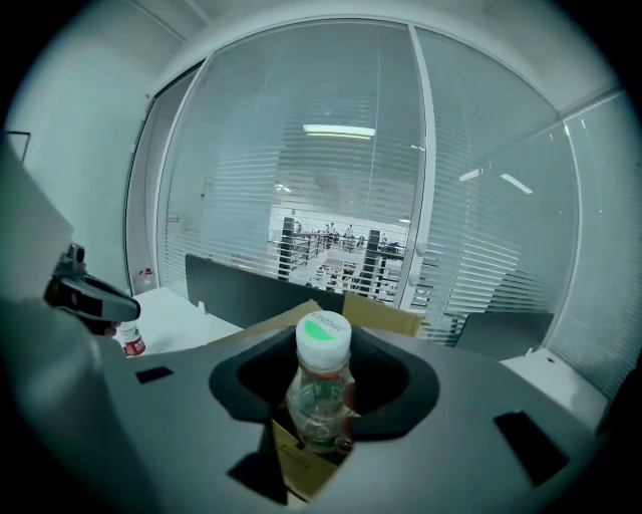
[INFO] depth at point (211, 293): 0.52 m.
[INFO] measured depth of point (431, 321): 0.42 m.
[INFO] point (380, 122) / point (208, 276) distance: 0.84 m.
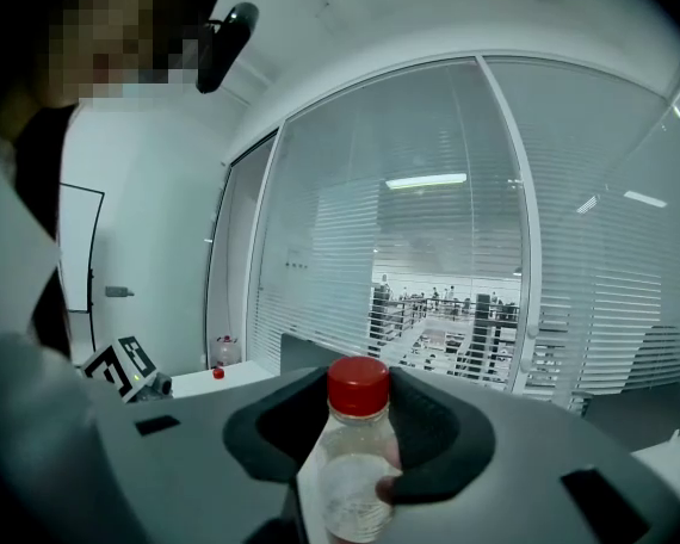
[INFO] depth at point (271, 166): 1.05 m.
[INFO] measured depth of point (295, 377): 0.09 m.
[INFO] point (332, 181) / point (316, 124) distance: 0.48 m.
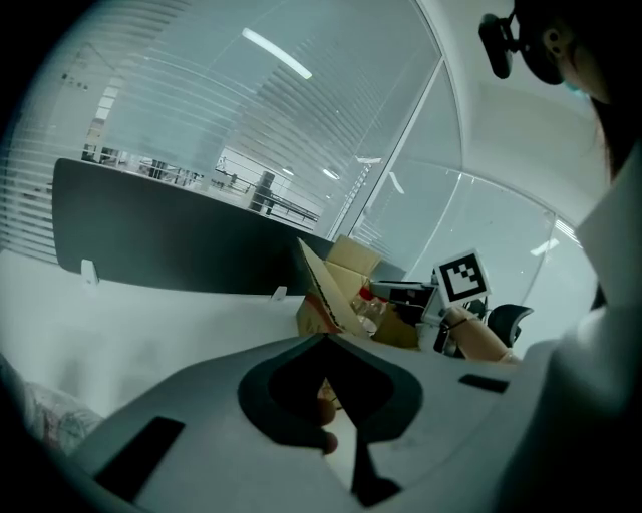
[INFO] depth at the box at (328, 296): 0.18 m.
[INFO] measured depth of point (288, 159): 0.37 m.
[INFO] the box at (328, 296) / point (346, 184) distance: 0.47 m.
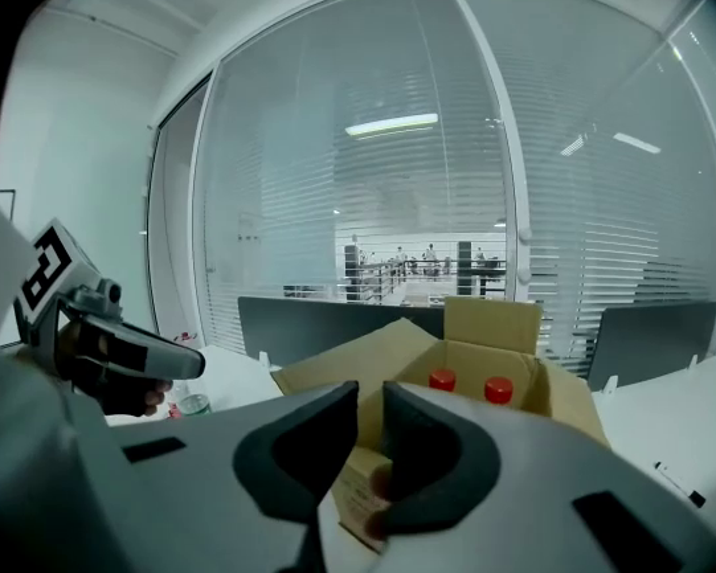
[INFO] depth at point (475, 388): 0.33 m.
[INFO] measured depth of the cardboard box at (510, 330): 0.28 m.
[INFO] the cardboard box at (510, 330) / point (189, 326) distance: 2.39 m.
